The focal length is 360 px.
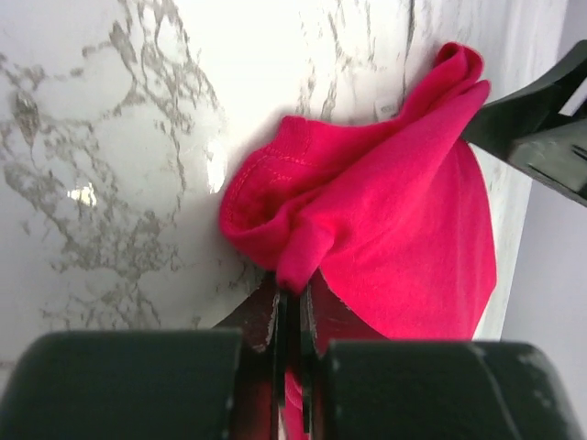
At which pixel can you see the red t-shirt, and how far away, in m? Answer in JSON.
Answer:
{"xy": [404, 229], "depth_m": 0.197}

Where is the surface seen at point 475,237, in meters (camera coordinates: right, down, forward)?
(0.137, 0.013, 0.277)

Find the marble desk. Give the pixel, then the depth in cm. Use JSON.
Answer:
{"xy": [119, 137], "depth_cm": 9.5}

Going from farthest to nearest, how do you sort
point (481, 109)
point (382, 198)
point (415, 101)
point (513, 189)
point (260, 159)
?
point (513, 189), point (481, 109), point (415, 101), point (382, 198), point (260, 159)

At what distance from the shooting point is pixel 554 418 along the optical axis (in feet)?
0.096

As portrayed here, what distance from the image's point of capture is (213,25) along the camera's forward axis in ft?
0.359

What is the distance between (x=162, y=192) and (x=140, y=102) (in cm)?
2.6

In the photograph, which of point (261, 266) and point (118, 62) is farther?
point (261, 266)

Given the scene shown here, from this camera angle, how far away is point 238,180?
0.128m

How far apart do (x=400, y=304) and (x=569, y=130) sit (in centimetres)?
13.5

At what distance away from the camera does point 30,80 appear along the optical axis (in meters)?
0.079

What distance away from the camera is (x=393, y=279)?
0.651 feet

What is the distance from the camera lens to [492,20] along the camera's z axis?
0.984 ft

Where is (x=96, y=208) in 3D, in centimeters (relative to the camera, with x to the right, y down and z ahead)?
(-5.4, -0.3, 9.5)

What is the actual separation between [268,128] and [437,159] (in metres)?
0.091

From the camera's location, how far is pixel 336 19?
0.151 m

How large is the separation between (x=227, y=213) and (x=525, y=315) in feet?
2.639

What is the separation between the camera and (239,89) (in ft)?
0.399

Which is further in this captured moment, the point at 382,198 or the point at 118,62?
the point at 382,198
